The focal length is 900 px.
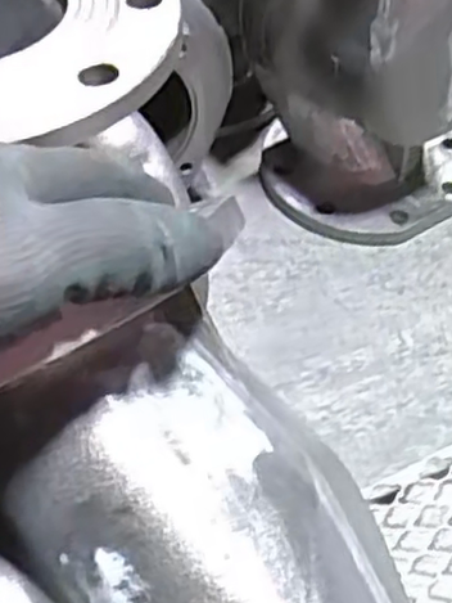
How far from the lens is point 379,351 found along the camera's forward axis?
2.491 feet

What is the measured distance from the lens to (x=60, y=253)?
0.246 m

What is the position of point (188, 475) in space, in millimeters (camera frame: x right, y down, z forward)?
(-13, 58, 304)

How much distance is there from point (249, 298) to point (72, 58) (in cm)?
39.7

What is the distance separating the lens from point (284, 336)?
0.769 m

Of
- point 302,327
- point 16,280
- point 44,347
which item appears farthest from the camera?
point 302,327

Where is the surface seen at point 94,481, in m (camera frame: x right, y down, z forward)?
(-0.044, 0.060, 0.302)

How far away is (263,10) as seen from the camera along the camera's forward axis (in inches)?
29.36

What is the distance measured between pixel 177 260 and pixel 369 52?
17.97 inches

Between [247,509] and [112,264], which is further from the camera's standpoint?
[247,509]

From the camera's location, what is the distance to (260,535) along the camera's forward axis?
1.000 ft

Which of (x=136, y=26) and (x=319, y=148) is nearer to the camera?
(x=136, y=26)

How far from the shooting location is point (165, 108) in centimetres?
66.7

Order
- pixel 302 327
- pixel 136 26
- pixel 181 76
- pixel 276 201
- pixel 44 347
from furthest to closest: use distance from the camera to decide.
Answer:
pixel 276 201, pixel 302 327, pixel 181 76, pixel 136 26, pixel 44 347

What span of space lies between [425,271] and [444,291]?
0.028 metres

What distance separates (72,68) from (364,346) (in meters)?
0.413

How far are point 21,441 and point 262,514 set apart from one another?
86 mm

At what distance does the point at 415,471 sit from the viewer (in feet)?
2.157

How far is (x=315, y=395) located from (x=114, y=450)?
17.41 inches

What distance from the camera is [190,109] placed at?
70.4cm

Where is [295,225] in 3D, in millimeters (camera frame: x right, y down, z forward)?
(67, -73, 859)

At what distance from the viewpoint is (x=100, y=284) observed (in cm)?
25.3

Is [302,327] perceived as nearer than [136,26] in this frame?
No
